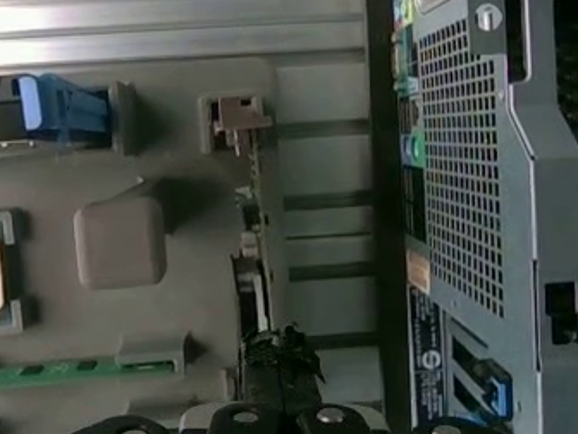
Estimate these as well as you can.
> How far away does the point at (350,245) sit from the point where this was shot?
38.5 centimetres
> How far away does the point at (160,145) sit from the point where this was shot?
36.4 centimetres
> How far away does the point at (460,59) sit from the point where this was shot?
26.9 centimetres
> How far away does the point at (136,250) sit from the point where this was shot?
22.9 centimetres
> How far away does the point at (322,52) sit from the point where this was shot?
37.0 centimetres
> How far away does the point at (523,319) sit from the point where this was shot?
23.0 centimetres
